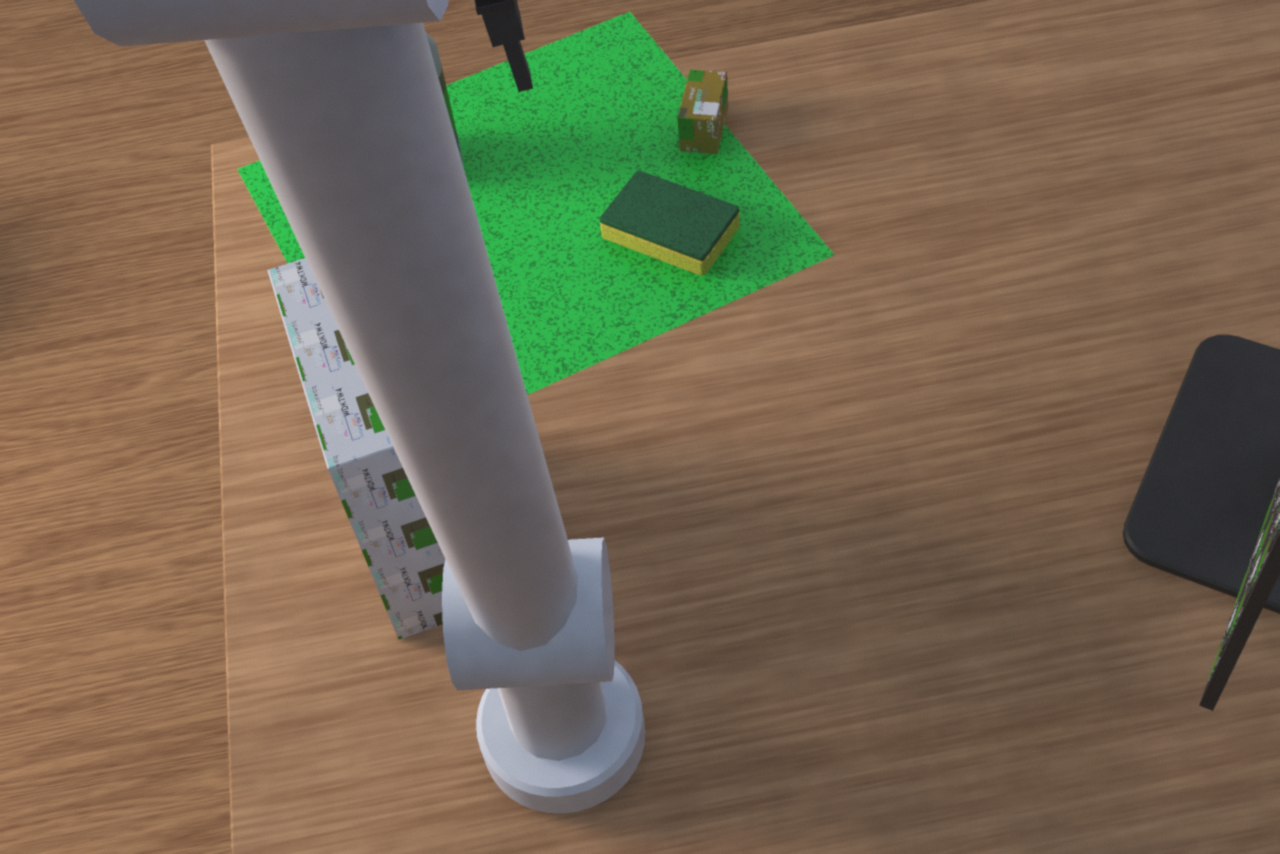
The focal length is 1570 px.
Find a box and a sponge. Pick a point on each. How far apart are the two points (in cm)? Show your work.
Box: pixel (703, 111), depth ≈ 133.6 cm
Sponge: pixel (670, 222), depth ≈ 128.4 cm
Difference in the image plane ≈ 10.5 cm
Depth difference = 133.6 - 128.4 = 5.2 cm
Total distance = √(difference in the image plane² + depth difference²) = √(10.5² + 5.2²) = 11.7 cm
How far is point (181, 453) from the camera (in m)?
2.235
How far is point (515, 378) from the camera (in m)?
0.658
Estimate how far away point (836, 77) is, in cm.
140.8
